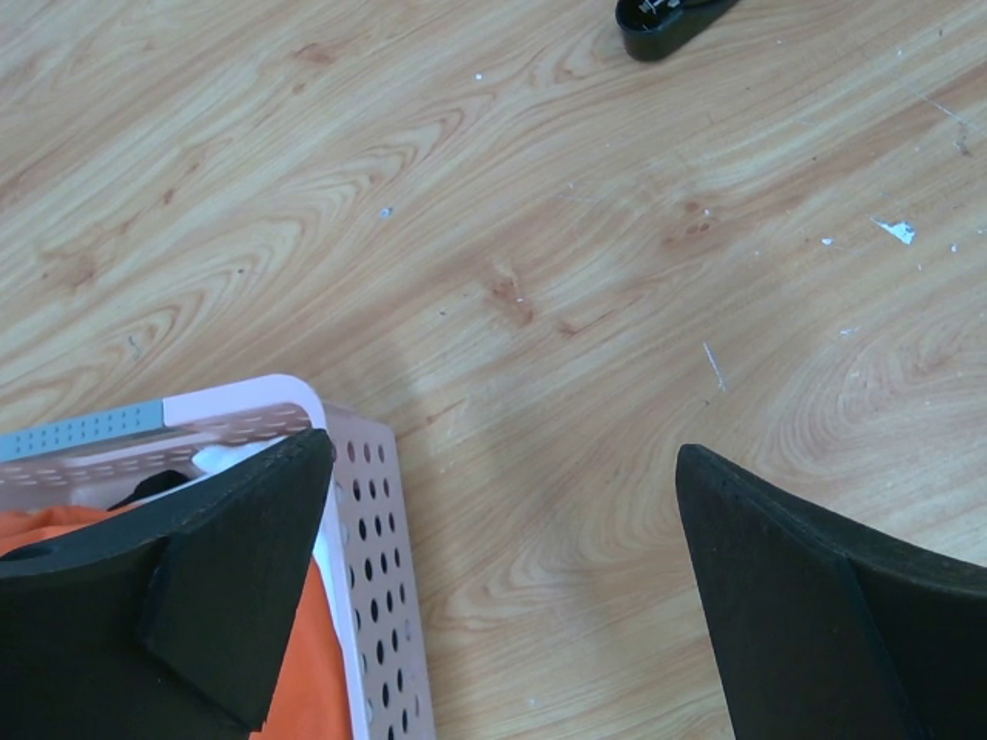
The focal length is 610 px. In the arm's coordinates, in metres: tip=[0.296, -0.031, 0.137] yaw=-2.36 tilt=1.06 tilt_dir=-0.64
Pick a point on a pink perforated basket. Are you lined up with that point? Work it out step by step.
Pink perforated basket: at (90, 458)
Where the gripper would land if lowered straight down: (574, 465)
Offset right in the image: about -0.196 m
Offset up in the image: about -0.004 m
Image right, in the arm's axes = (cos(yaw), sin(yaw)) = (cos(-2.36), sin(-2.36)) = (-0.710, -0.704)
Image up, in the arm's axes = (-sin(yaw), cos(yaw)) = (0.704, -0.710)
Move = offset right * image right + offset up * image up = -0.196 * (-0.710, -0.704) + (-0.004) * (0.704, -0.710) = (0.136, 0.141) m
Target = tip + move = (0.296, -0.031) + (0.136, 0.141) = (0.432, 0.110) m
Length of the move = sqrt(0.136^2 + 0.141^2) = 0.196 m
Lined up (within 0.02 m)? 0.196 >= 0.02, so no
